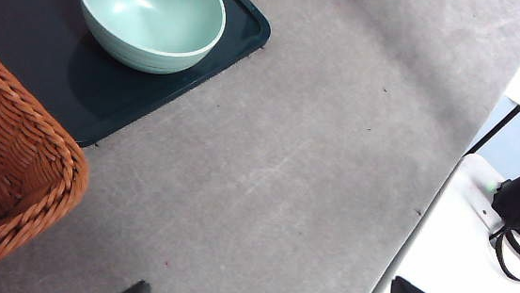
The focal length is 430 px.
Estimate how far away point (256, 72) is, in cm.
45.1
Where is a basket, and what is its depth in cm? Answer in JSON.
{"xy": [32, 164], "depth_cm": 27.9}
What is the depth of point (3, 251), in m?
0.23
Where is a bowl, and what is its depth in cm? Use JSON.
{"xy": [155, 13], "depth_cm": 41.4}
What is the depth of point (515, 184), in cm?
50.4
